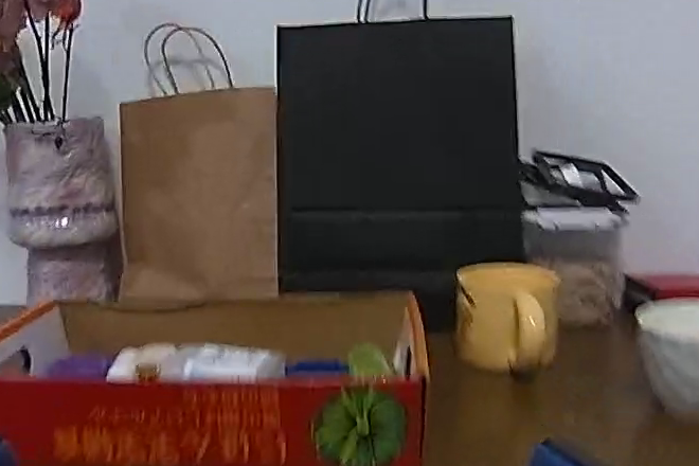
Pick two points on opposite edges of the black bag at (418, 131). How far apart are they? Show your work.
Real span ≈ 24.4 cm
Opposite edges: (278, 133), (517, 130)
Span in the image = √((517 - 278)² + (133 - 130)²) = 239 px
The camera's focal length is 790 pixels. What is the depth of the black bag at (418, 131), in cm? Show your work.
Distance from the camera = focal length × real span / span in the image = 790 × 24.4 / 239 = 80.7 cm
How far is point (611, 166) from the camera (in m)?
0.836
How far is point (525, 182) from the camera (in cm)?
77.4
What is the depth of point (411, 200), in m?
0.786
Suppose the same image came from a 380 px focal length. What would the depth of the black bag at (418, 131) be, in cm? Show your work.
Distance from the camera = focal length × real span / span in the image = 380 × 24.4 / 239 = 38.8 cm
